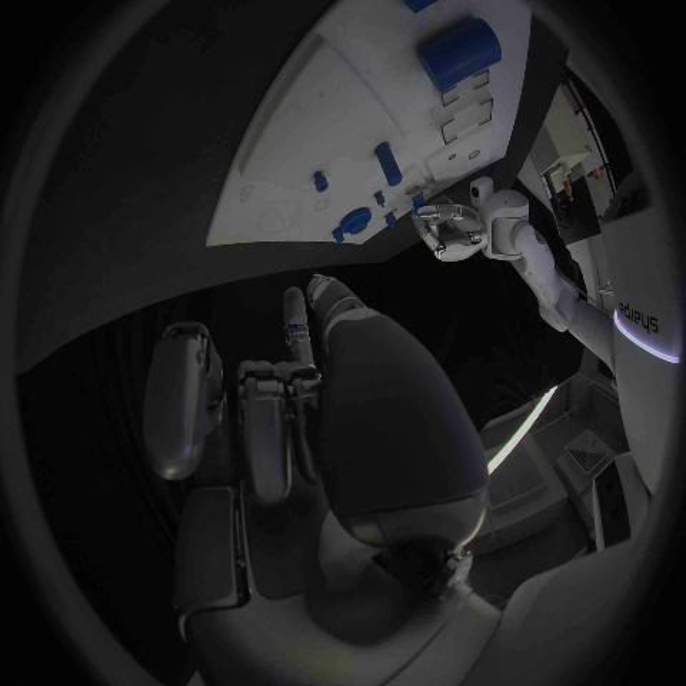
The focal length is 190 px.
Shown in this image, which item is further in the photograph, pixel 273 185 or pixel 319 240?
pixel 319 240

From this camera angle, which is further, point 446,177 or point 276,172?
point 446,177

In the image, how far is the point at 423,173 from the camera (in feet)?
0.807

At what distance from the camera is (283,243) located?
310 millimetres

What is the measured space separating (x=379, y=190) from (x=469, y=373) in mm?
1060

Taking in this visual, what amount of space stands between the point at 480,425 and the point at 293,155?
1.416 meters

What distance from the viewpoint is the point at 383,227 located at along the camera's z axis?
43.5 cm

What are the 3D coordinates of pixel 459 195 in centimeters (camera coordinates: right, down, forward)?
(30.8, -30.3, 37.9)

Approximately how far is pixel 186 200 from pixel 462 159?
14.88 inches

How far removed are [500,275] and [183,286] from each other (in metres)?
1.429

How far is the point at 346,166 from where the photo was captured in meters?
0.173

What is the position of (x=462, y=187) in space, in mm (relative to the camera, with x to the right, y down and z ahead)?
(290, -292, 340)

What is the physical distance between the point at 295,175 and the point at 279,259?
0.721 feet

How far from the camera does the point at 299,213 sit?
244 mm

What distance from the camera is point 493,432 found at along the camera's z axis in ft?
6.019

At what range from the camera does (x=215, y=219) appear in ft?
0.559

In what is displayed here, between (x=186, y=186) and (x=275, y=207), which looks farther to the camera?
(x=275, y=207)

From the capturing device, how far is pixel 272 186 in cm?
17.3

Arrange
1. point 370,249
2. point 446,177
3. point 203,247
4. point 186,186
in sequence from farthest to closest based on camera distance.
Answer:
1. point 370,249
2. point 446,177
3. point 203,247
4. point 186,186

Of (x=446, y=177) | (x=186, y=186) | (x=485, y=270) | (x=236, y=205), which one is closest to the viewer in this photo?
(x=186, y=186)

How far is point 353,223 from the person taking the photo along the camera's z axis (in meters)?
0.316

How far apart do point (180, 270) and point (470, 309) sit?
1.219 m

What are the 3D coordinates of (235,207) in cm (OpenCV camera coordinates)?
(-11.5, -11.9, 17.3)
